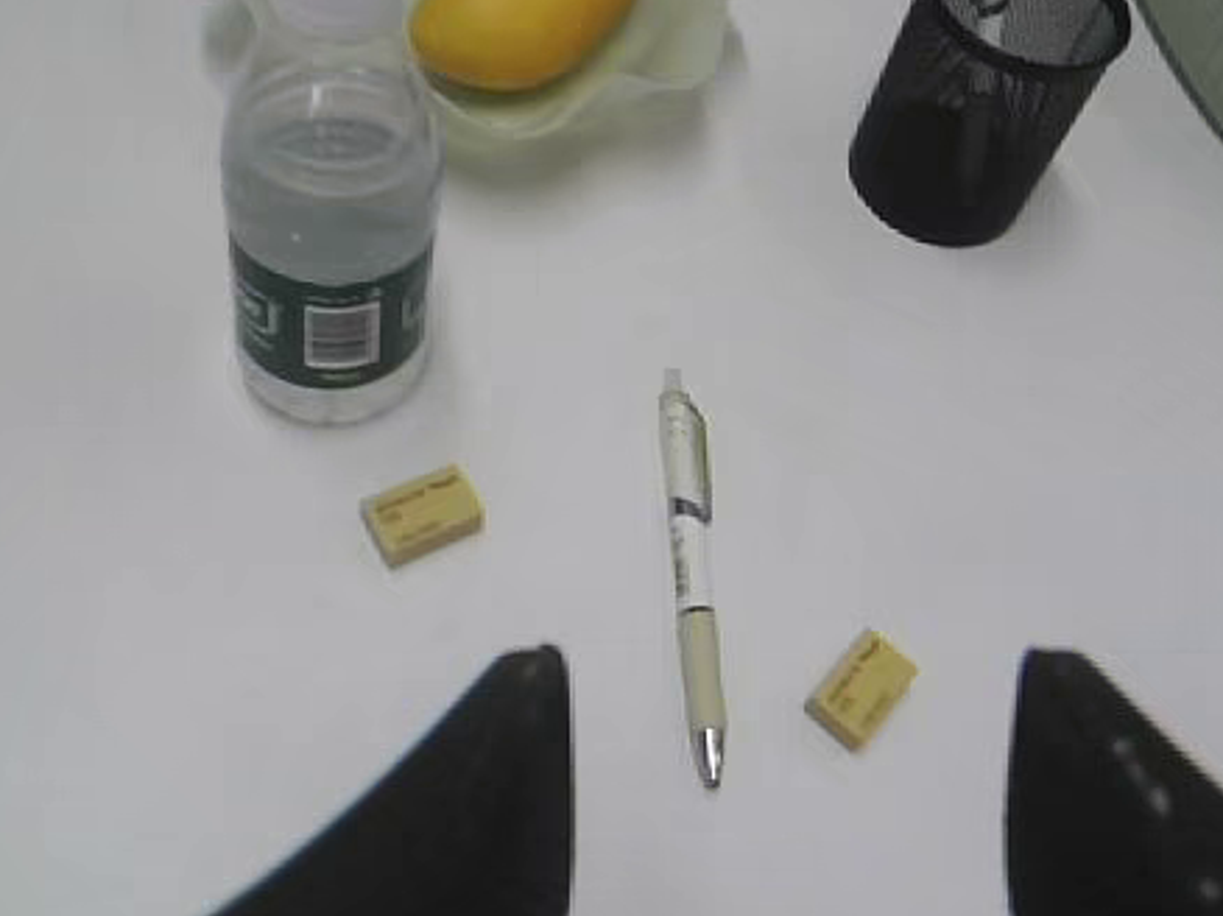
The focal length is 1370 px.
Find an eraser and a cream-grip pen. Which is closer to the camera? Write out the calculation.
Eraser: pixel (434, 512), depth ≈ 42.5 cm
Cream-grip pen: pixel (682, 423), depth ≈ 47.0 cm
Depths: 42.5 < 47.0
Closer to the camera: eraser
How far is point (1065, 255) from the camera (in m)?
0.577
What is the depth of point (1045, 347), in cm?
54.2
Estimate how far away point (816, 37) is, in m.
0.620
